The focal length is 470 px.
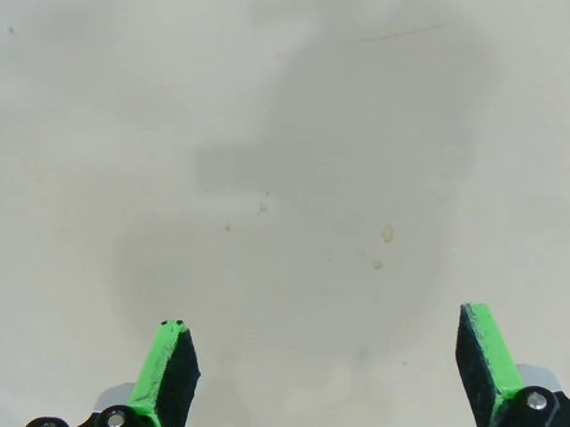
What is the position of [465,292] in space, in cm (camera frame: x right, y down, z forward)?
(12.4, 5.5, 30.2)

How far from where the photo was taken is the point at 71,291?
307mm

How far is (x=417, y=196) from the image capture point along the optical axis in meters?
0.274

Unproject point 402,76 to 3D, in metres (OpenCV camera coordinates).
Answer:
(0.064, -0.076, 0.245)

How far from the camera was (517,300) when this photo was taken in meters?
0.304

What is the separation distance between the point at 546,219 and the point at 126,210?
27.4 centimetres

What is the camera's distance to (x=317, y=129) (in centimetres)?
25.9

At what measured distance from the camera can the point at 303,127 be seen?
0.259 m

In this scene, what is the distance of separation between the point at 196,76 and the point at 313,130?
0.237ft

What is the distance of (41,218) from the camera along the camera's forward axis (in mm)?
284

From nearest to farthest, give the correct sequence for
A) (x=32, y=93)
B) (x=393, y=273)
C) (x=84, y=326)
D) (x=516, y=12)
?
1. (x=516, y=12)
2. (x=32, y=93)
3. (x=393, y=273)
4. (x=84, y=326)

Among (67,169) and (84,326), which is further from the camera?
(84,326)

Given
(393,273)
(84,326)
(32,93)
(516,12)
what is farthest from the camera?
(84,326)

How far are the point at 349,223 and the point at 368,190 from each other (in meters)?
0.024

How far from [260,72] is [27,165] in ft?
0.529

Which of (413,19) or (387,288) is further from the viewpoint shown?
(387,288)

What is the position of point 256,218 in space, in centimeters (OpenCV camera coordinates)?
(-1.7, 0.3, 28.1)

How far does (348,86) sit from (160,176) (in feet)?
0.398

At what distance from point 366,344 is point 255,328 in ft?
0.260

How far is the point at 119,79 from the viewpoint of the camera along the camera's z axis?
0.248 metres

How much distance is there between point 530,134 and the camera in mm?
256

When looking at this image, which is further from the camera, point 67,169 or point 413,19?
point 67,169

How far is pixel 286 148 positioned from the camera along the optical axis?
26.4cm
